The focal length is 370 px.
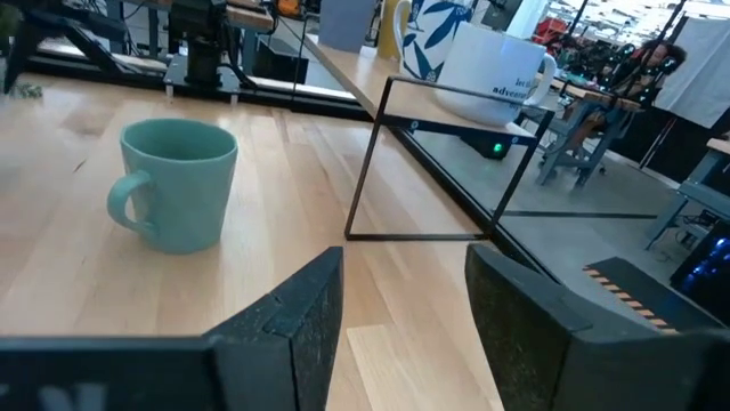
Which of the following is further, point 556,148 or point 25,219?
point 556,148

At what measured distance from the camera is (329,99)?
0.751 meters

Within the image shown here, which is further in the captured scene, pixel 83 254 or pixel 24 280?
pixel 83 254

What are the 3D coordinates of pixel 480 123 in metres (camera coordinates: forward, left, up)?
(0.384, -0.123, 0.083)

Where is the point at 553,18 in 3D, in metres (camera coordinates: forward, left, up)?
(3.839, -2.002, 1.936)

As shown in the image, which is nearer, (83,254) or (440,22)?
(83,254)

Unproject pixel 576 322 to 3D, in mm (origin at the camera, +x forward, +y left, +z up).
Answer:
(61, -36, -20)

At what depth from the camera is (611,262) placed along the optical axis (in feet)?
8.469

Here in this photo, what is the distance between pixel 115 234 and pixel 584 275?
261.5 centimetres

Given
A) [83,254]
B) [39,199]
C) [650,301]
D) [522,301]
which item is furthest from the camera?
[650,301]

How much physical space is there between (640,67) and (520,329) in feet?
14.160

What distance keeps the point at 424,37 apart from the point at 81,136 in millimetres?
441

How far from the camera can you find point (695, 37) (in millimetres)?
3670

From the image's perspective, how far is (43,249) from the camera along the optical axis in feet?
0.923

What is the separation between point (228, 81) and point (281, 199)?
377 millimetres

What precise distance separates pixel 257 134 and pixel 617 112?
398.5 cm

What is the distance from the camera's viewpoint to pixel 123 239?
1.025 ft

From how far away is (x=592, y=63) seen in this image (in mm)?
3530

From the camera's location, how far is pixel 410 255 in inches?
15.79

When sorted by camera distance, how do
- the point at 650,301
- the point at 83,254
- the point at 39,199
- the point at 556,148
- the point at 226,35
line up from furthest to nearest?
the point at 556,148, the point at 650,301, the point at 226,35, the point at 39,199, the point at 83,254

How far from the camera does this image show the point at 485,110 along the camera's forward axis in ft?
1.232

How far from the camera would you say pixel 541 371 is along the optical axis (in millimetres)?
66

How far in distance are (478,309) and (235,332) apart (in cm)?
6.0
